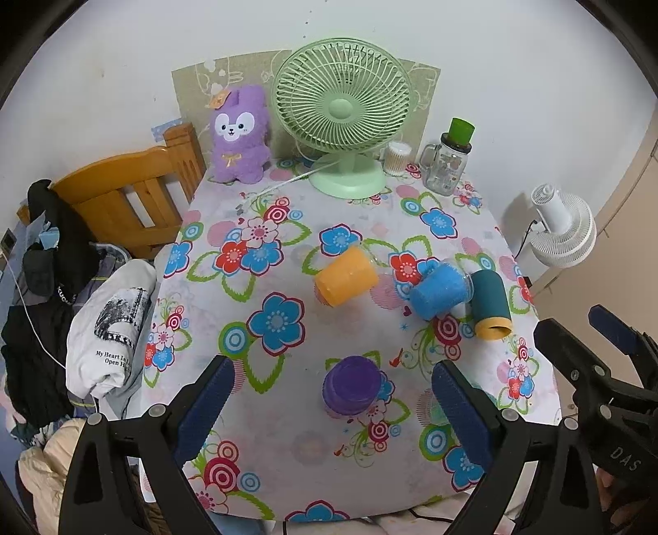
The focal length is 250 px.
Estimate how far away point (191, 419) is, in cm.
7.0
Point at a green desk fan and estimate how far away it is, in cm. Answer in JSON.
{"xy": [341, 95], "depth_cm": 28.1}
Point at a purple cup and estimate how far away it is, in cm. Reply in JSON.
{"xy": [350, 387], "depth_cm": 24.1}
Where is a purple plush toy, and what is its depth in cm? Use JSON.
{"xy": [238, 127], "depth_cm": 41.9}
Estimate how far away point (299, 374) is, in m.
0.323
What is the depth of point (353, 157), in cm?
49.1
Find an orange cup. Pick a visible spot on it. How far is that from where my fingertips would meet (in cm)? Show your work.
Where the fingertips would meet: at (330, 353), depth ≈ 13.1 cm
Orange cup: at (350, 275), depth ≈ 33.9 cm
Forward = object depth - fingertip depth = 33.9 - 13.1 = 20.8 cm
Right of the fingertips ≈ 2.6 cm
Down from the fingertips ≈ -5.0 cm
Distance = √(forward² + right² + down²) = √(20.8² + 2.6² + (-5.0)²) = 21.5 cm
